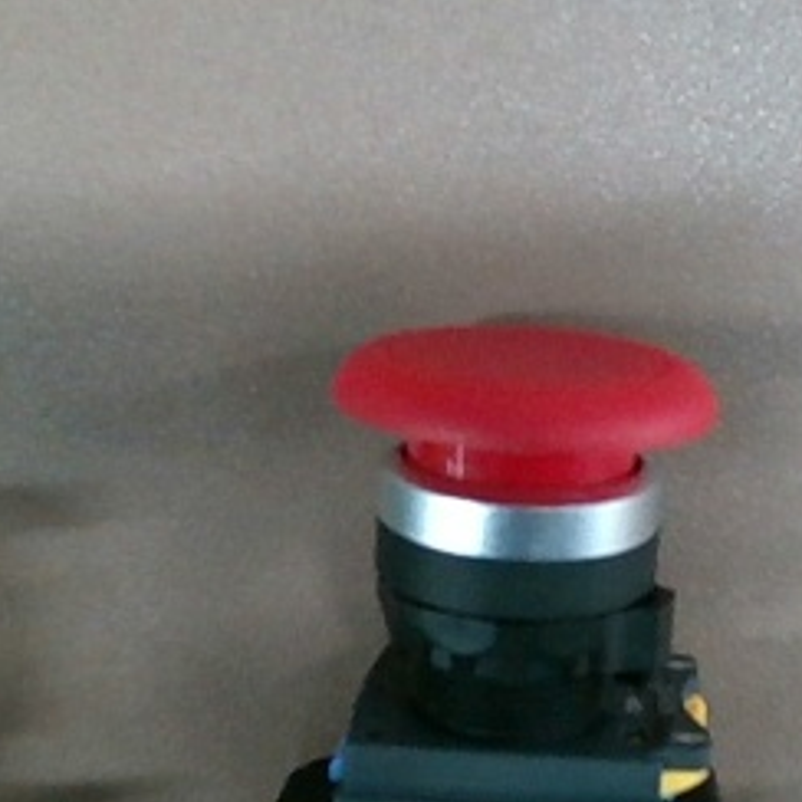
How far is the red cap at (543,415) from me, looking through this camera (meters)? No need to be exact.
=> 0.12
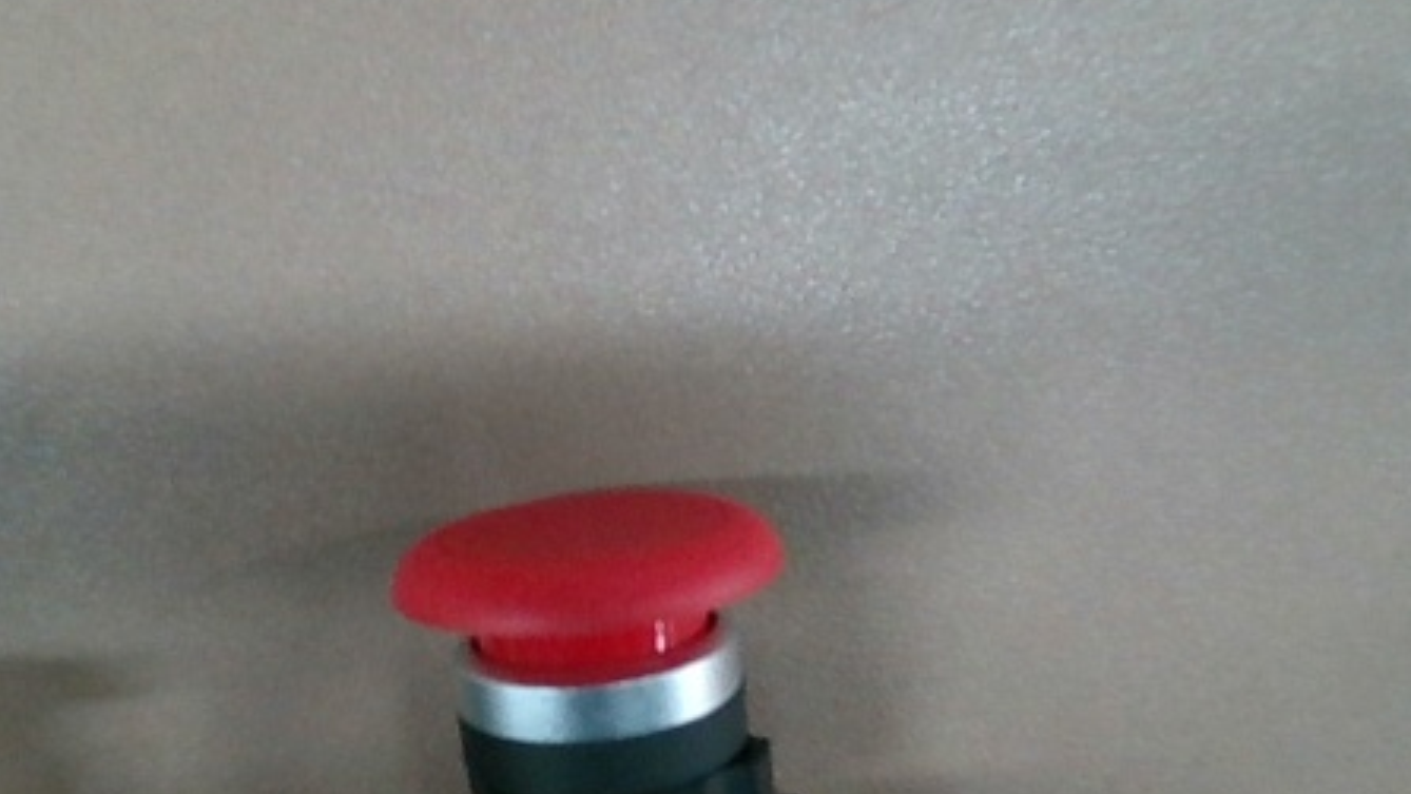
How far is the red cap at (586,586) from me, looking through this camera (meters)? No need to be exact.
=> 0.12
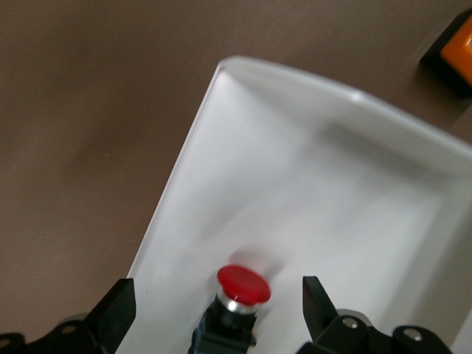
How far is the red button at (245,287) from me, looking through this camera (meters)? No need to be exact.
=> 0.19
